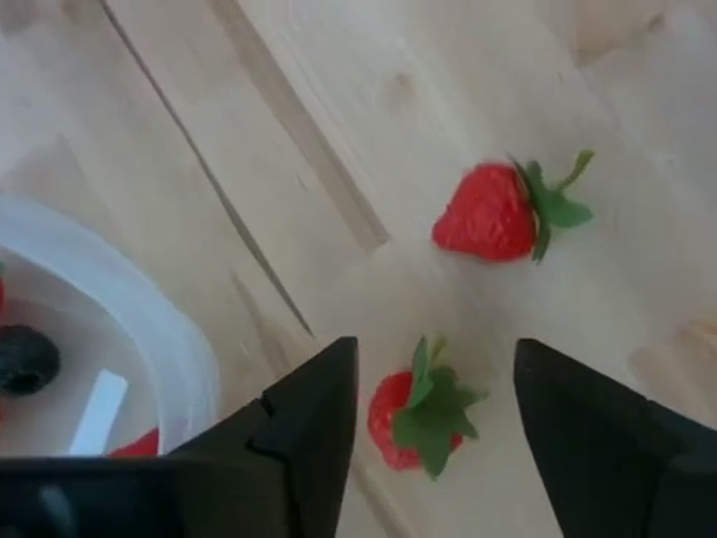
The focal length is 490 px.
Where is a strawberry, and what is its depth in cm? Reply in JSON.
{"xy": [420, 423], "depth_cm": 14.1}
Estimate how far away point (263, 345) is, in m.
0.180
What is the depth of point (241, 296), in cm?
18.1
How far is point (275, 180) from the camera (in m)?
0.181
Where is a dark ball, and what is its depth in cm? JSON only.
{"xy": [21, 359], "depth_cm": 16.7}
